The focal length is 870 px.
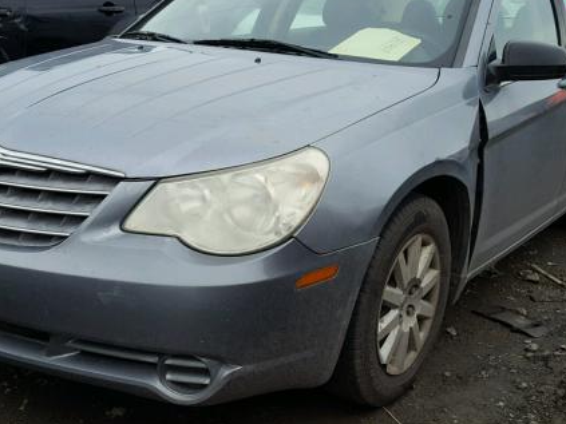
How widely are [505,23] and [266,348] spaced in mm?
2028

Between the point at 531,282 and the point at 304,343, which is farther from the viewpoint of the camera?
the point at 531,282

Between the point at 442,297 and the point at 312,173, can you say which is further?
the point at 442,297

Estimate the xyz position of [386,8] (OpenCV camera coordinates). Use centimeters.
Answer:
(43, -85, 368)

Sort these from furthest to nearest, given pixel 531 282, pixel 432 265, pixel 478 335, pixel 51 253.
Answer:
pixel 531 282 → pixel 478 335 → pixel 432 265 → pixel 51 253

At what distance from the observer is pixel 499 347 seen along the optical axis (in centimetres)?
379

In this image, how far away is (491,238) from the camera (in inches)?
144

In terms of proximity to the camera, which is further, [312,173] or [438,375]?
[438,375]

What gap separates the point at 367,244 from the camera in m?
2.68

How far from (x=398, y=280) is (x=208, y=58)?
1.19m

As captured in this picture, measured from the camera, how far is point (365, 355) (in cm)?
287

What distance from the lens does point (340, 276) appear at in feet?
8.55

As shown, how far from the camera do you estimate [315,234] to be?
8.21ft

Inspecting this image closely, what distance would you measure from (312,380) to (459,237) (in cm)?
100

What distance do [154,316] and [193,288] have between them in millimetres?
134

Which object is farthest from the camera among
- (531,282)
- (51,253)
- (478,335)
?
(531,282)

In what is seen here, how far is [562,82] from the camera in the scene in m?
4.14

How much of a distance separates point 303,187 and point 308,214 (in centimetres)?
8

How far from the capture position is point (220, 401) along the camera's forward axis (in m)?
2.51

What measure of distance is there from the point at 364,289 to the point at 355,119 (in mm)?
542

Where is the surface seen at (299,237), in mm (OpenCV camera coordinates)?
(45, 72, 2467)

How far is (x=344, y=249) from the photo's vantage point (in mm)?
2597

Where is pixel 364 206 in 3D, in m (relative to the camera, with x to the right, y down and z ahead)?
(0.25, -0.02, 2.65)
